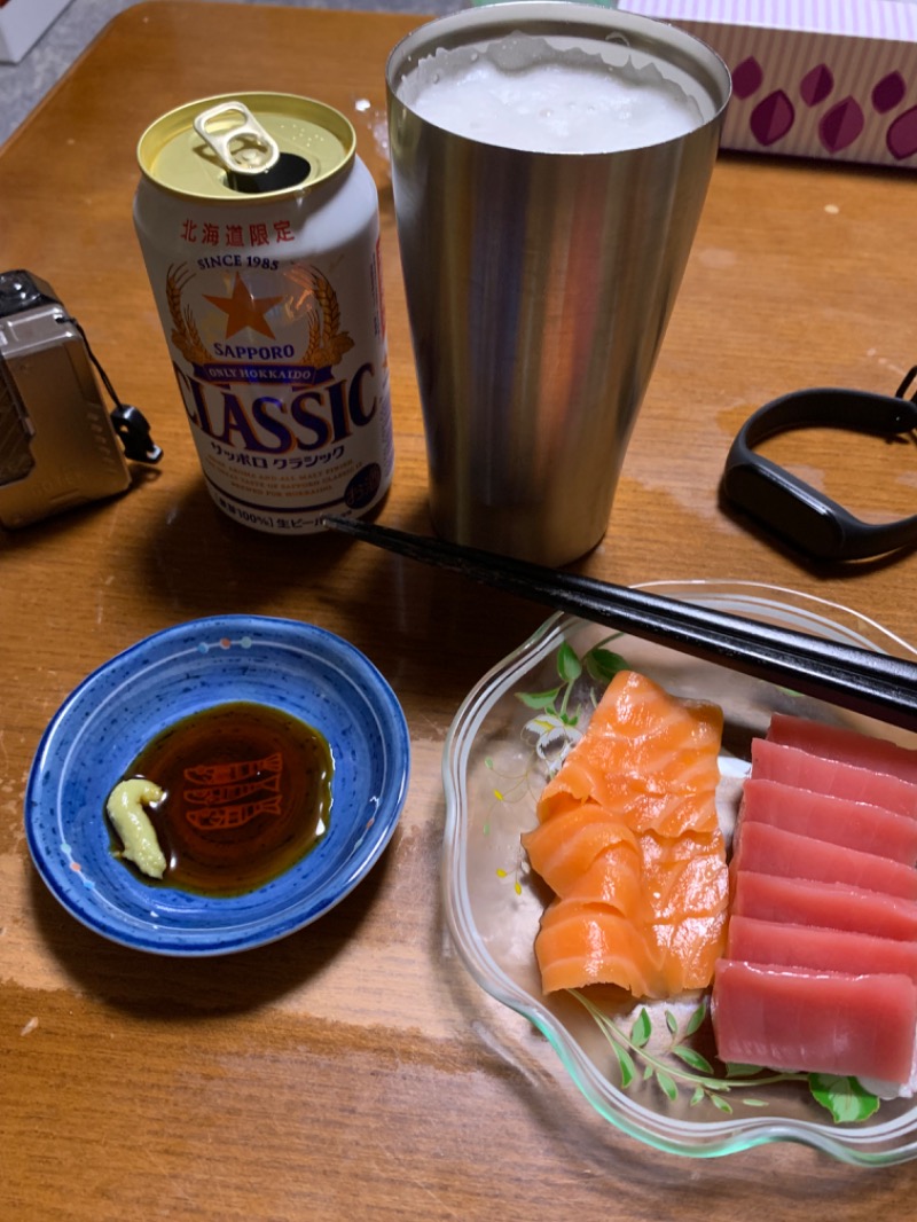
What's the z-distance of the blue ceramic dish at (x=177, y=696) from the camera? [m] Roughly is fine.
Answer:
0.37 metres.
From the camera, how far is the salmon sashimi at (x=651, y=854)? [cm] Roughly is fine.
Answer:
34 centimetres.
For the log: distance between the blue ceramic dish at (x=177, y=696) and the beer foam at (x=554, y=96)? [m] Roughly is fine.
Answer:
0.19 metres.
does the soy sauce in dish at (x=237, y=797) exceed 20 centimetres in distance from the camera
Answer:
Yes.
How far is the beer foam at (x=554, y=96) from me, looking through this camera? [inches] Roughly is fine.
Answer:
13 inches.
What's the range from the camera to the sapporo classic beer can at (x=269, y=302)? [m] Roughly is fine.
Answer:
0.34 metres.
